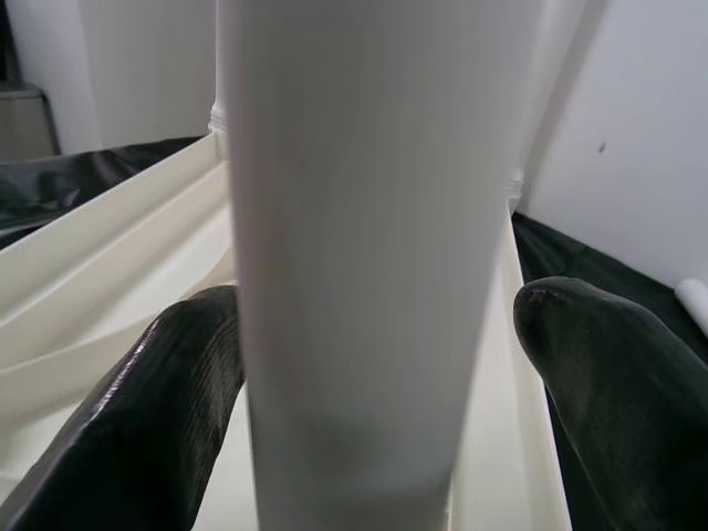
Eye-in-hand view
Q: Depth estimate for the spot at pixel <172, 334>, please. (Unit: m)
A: 0.069 m
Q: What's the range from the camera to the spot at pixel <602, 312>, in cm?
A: 7.6 cm
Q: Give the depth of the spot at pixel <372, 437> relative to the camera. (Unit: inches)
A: 2.4 in
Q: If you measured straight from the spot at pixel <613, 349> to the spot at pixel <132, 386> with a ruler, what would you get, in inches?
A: 2.8 in
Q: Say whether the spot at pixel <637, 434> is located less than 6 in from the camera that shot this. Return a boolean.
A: True
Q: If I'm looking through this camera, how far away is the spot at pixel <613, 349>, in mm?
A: 70 mm
